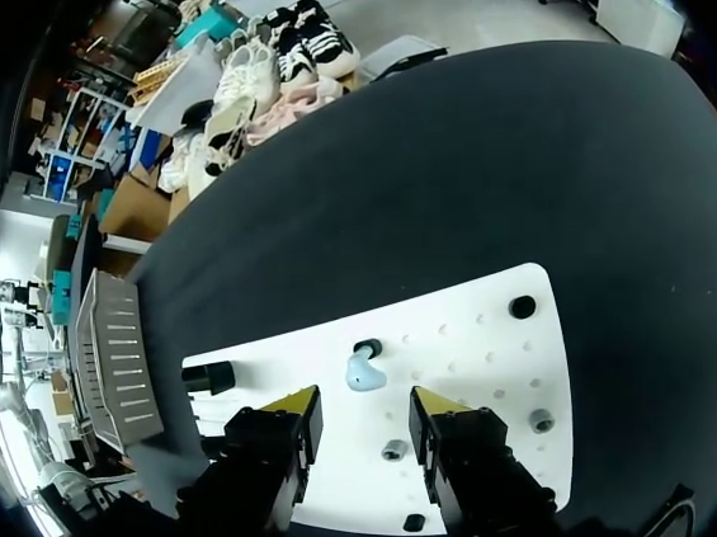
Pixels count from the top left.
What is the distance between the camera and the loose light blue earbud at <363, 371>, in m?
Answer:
about 0.106 meters
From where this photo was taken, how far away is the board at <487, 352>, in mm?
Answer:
about 116 millimeters
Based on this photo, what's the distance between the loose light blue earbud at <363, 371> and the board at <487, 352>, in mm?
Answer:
about 62 millimeters
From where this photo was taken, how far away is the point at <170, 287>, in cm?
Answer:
about 24.8 centimeters
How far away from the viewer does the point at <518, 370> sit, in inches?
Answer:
about 4.2 inches
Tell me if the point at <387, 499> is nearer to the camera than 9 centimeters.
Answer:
no
